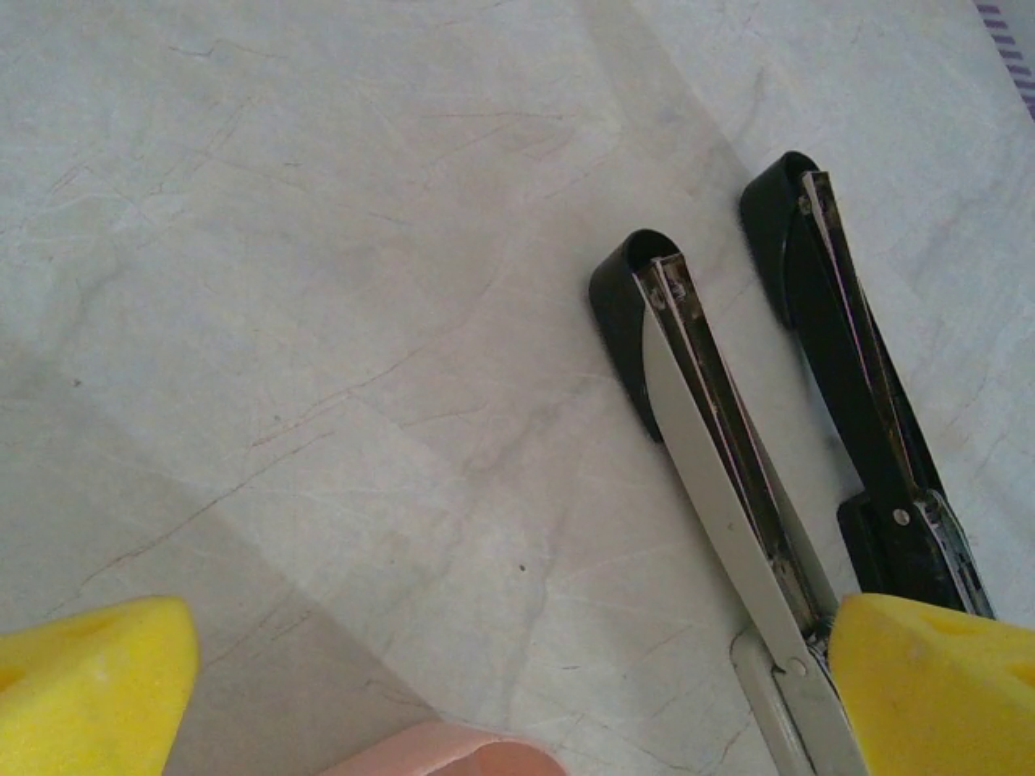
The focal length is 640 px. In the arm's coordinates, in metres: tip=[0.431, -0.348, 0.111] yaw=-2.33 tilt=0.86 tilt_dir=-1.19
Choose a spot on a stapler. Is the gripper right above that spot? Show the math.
Stapler: at (899, 529)
Where the gripper would land: (367, 613)
Gap right in the picture ≈ 0.192 m
Gap up in the picture ≈ 0.027 m
Picture right, in the arm's axes = (cos(yaw), sin(yaw)) = (cos(-2.33), sin(-2.33)) = (-0.688, -0.725)
Picture up, in the arm's axes = (-sin(yaw), cos(yaw)) = (0.725, -0.688)
Move = gap right × picture right + gap up × picture up = 0.192 × (-0.688, -0.725) + 0.027 × (0.725, -0.688) = (-0.113, -0.158) m
Target = tip + move = (0.431, -0.348) + (-0.113, -0.158) = (0.318, -0.506) m
Distance to move = √((-0.113)² + (-0.158)²) = 0.194 m
Lined up (within 0.02 m)? 0.194 ≥ 0.02, so no
